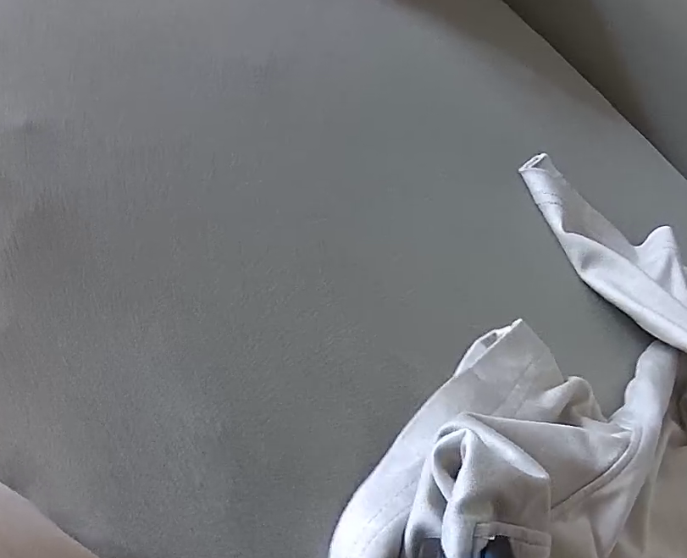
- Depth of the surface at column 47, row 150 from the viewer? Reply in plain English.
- Approximately 8.5 inches.
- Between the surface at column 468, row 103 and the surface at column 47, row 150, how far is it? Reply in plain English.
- It's about 10.5 inches.
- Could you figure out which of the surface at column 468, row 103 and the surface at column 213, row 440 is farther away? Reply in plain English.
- The farther one is the surface at column 468, row 103.
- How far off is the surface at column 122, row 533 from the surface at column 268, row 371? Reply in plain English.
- Roughly 2.8 inches.
